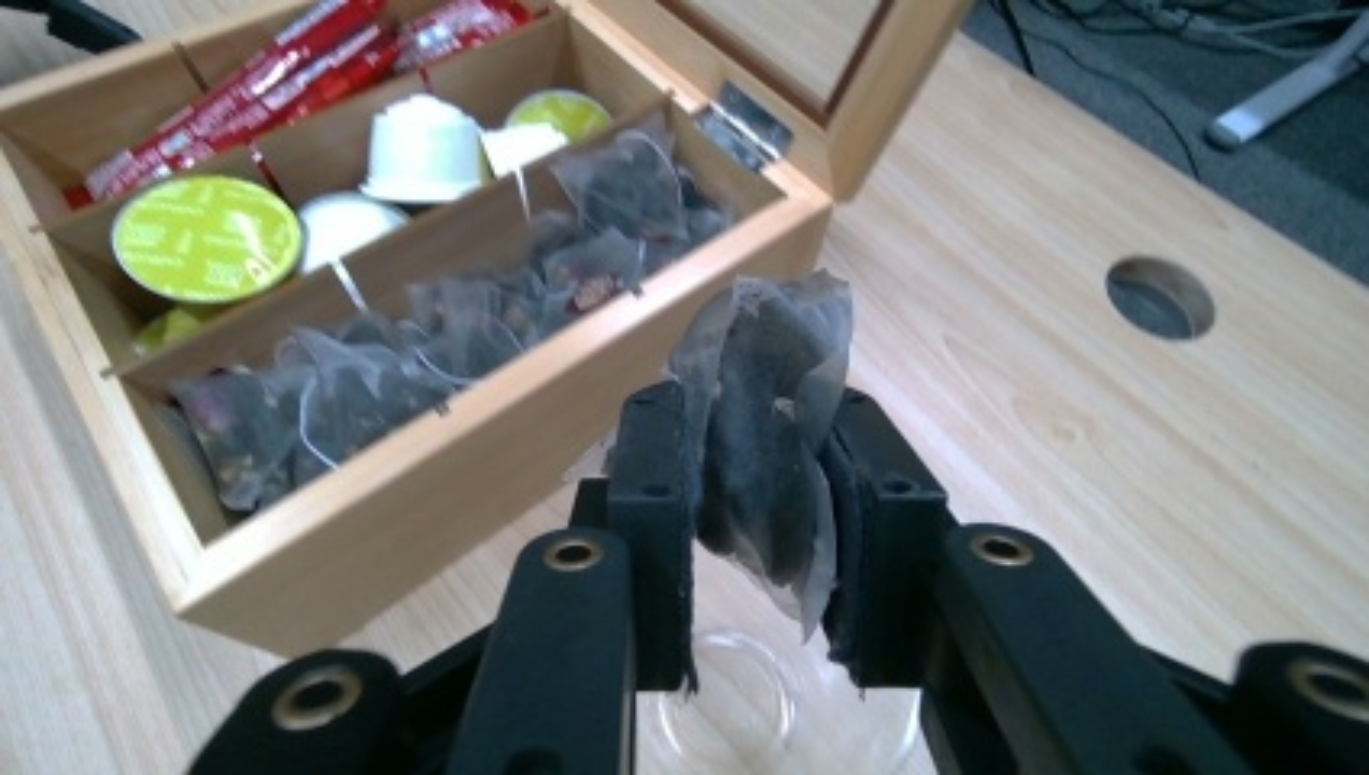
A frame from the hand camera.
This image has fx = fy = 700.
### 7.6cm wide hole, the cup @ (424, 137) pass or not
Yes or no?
yes

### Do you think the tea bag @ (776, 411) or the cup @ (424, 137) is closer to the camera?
the tea bag

